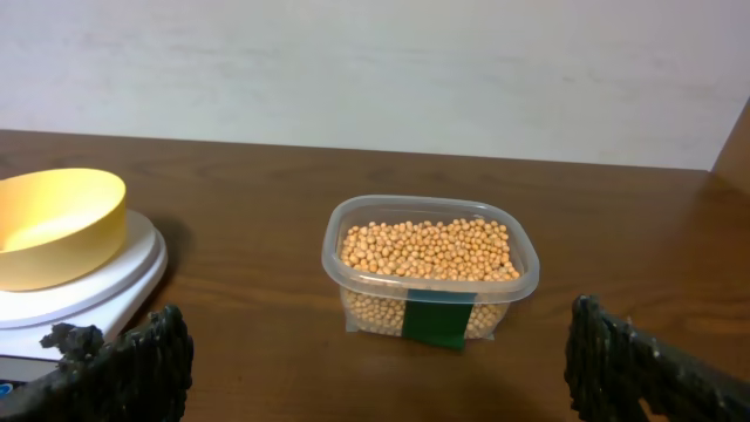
| TCP lateral offset to the scale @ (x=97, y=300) | 8 inches to the left |
| claw tip to the yellow scoop distance | 14 inches |
| approach-axis distance from fingertips to the scale | 6 inches |
